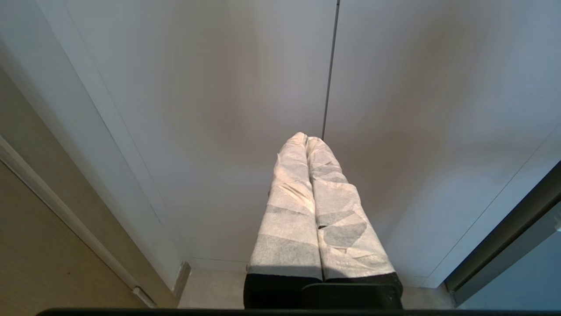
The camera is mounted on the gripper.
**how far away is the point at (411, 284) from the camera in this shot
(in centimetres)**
around 108.9 cm

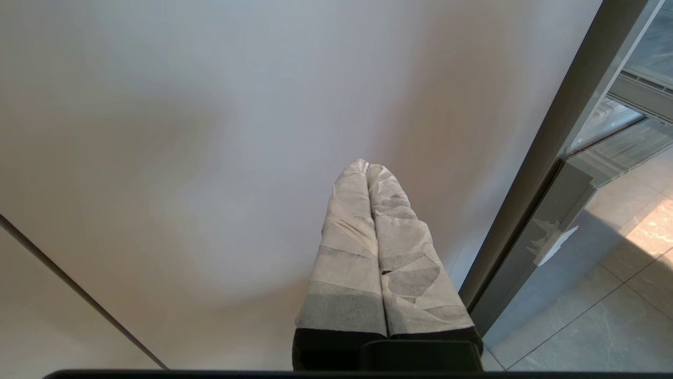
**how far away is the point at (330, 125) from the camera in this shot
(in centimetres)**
around 28.4 cm

